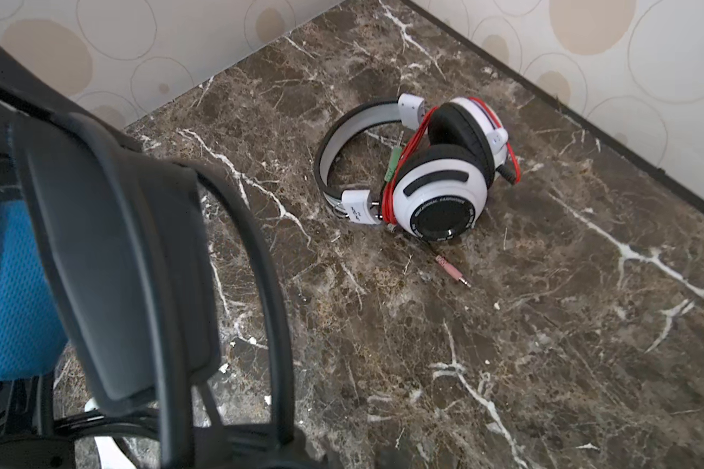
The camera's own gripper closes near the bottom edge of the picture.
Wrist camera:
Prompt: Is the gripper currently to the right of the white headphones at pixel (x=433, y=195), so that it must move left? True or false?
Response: false

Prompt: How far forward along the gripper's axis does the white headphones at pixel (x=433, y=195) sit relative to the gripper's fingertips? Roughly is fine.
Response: Estimated 273 millimetres.

